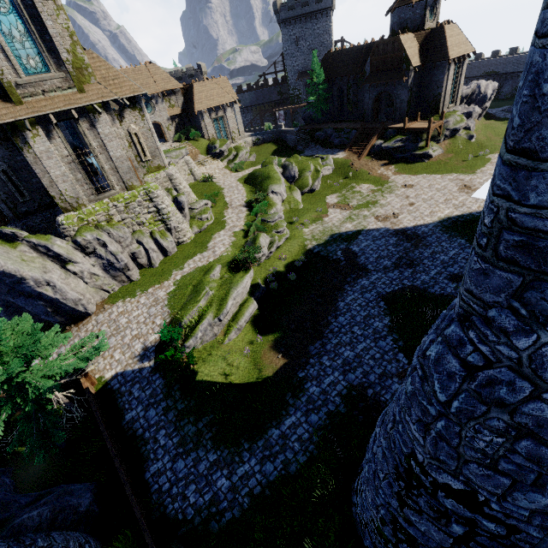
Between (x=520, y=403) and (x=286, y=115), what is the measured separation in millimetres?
72812

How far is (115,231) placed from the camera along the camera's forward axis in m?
19.6

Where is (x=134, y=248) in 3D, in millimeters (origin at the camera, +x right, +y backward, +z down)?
(-10450, -20578, -1897)

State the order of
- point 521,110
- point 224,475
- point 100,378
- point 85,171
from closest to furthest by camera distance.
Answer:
point 521,110, point 224,475, point 100,378, point 85,171

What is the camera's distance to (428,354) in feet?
13.3

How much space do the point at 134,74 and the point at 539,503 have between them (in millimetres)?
48762

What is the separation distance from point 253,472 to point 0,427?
10.4m

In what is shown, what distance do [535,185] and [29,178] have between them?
26399 millimetres

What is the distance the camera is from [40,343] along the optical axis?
11.1 meters

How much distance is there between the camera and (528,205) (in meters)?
2.49

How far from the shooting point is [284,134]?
45062 millimetres

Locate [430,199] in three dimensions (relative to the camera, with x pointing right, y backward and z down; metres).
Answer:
(15.02, -26.33, -7.12)

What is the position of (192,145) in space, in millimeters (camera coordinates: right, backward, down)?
(-11686, -39156, -18416)

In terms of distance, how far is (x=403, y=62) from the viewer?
32.7 metres

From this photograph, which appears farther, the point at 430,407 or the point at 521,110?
the point at 430,407

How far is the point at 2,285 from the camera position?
56.3 feet

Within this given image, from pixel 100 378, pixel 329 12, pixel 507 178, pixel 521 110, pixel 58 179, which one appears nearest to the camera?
pixel 521 110

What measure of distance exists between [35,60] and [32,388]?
58.2 ft

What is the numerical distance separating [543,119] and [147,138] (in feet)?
86.8

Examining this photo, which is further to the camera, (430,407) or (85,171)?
(85,171)

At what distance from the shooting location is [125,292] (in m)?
19.4

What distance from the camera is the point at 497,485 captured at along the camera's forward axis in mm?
3693

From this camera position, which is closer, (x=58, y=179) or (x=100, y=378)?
(x=100, y=378)
